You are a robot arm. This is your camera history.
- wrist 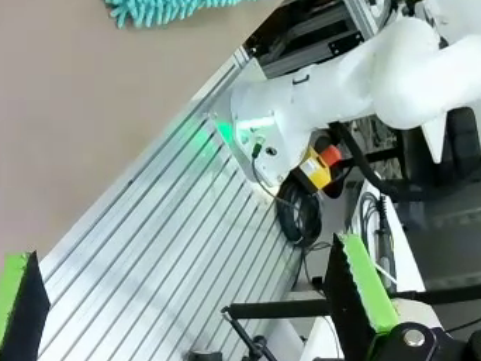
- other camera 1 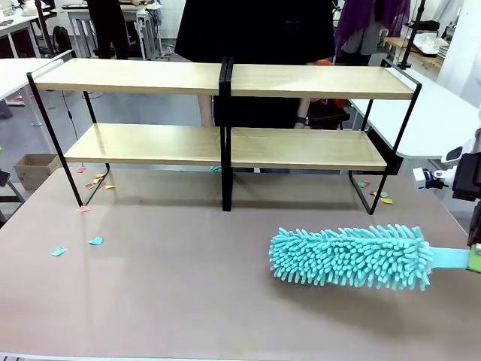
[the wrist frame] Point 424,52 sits 76.7 cm from the camera.
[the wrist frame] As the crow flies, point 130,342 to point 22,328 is 63.2 cm.
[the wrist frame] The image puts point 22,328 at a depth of 11.1 cm.
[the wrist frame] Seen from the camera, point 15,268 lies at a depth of 12.2 cm.
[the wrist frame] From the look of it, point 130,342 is 70.2 cm from the camera.
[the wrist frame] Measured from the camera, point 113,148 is 55.0 cm away.
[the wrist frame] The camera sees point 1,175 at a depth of 43.4 cm.
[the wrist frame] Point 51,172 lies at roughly 47.9 cm from the camera.
